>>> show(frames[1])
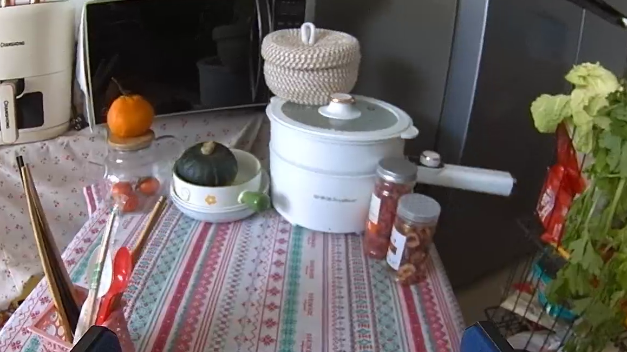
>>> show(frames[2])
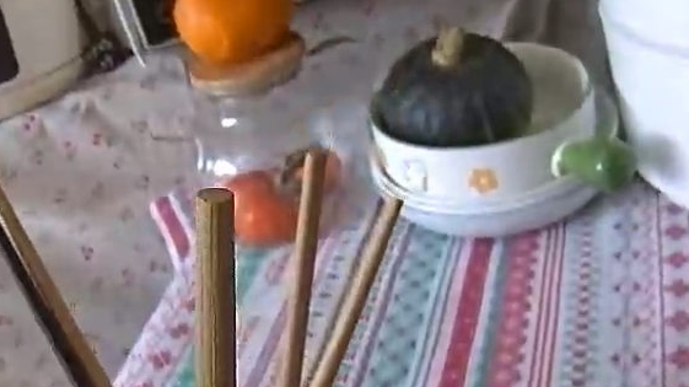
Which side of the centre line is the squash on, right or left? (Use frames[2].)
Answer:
right
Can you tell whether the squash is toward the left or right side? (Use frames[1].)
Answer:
left
